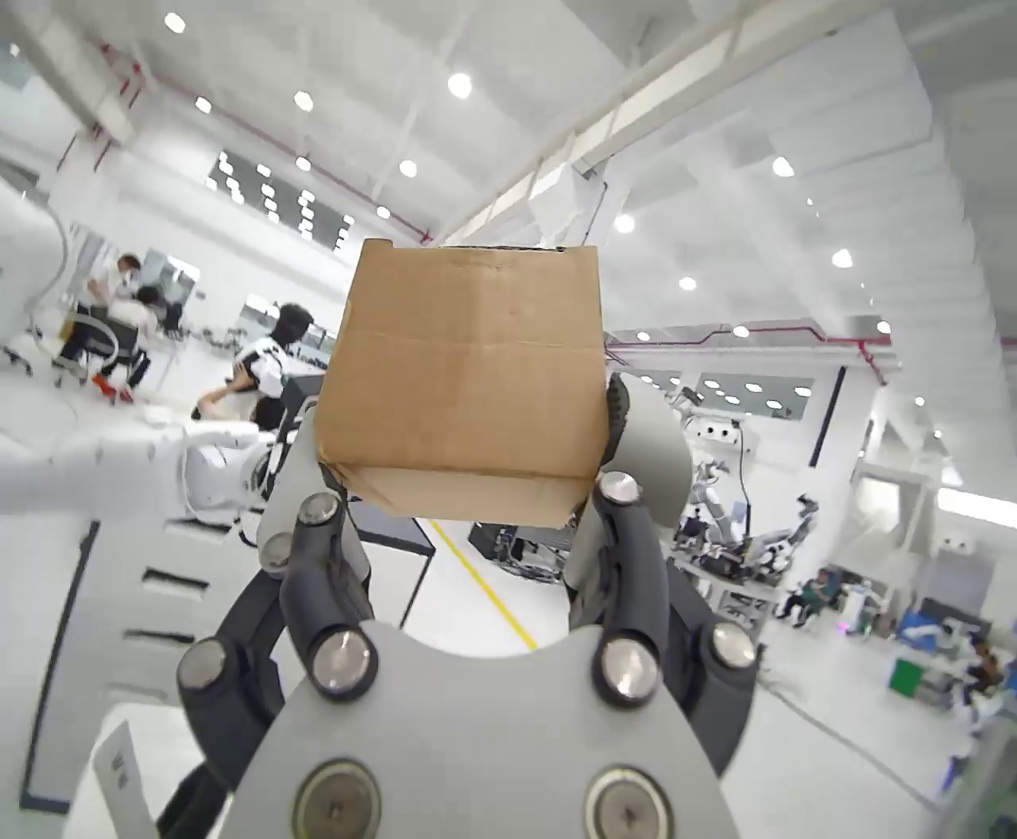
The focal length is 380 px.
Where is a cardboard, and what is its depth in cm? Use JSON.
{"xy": [464, 403], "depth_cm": 10.3}
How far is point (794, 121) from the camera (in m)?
2.900
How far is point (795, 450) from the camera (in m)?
5.238
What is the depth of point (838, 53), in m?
2.282
